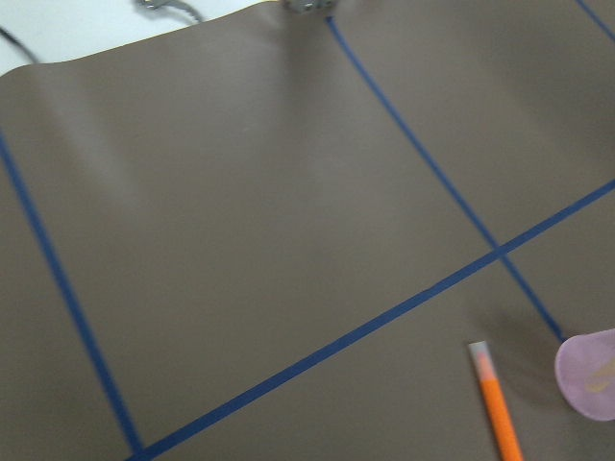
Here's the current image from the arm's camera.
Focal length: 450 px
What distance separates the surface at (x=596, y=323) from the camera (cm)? 47.1 cm.
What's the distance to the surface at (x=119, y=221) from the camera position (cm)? 42.9 cm.
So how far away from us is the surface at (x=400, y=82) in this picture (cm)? 54.8 cm.
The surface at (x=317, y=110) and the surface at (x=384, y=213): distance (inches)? 5.7 in.
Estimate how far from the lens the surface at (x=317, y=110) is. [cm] 51.3 cm.
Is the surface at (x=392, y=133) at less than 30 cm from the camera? No.
